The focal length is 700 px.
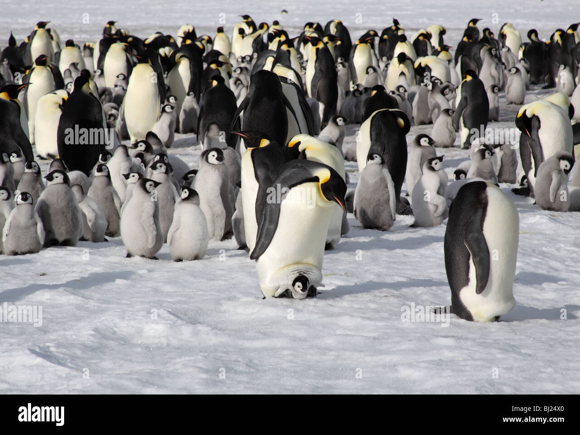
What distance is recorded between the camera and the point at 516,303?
3920 mm

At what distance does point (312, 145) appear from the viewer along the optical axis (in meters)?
4.70

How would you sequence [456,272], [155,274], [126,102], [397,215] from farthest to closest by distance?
[126,102] > [397,215] > [155,274] > [456,272]

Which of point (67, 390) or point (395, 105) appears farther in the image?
point (395, 105)

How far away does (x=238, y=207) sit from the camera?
5.09 metres

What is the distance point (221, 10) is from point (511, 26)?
17364 millimetres

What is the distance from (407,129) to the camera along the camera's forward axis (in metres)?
6.62

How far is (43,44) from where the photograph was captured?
16353 millimetres

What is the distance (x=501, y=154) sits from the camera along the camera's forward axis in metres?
7.80

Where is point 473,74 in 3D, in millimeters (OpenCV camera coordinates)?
(2600, -2029, 9988)

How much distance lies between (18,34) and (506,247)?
2375cm

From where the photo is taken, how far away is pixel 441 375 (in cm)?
265

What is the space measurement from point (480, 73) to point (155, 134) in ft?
26.7

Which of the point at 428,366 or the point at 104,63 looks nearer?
the point at 428,366

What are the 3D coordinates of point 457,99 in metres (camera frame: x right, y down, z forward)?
(2.56, -1.80, 10.75)

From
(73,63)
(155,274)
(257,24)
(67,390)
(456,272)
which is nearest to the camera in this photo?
(67,390)

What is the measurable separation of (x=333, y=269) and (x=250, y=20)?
1903 cm

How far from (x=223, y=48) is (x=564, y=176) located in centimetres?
1499

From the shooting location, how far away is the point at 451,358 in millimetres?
2874

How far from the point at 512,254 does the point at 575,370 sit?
0.86m

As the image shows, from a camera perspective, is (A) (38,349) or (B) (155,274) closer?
(A) (38,349)

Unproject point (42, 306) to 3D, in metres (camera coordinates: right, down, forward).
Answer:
(-1.29, 0.46, 3.69)

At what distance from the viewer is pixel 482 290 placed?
336 centimetres
